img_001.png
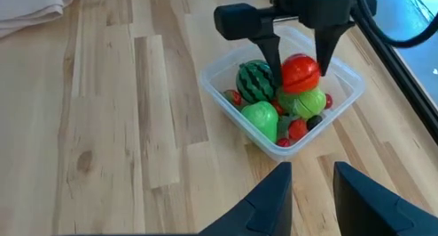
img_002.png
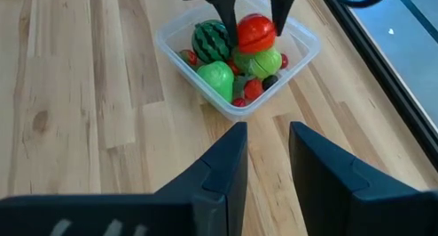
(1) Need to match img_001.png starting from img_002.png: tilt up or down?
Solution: up
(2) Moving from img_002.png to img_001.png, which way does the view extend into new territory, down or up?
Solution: up
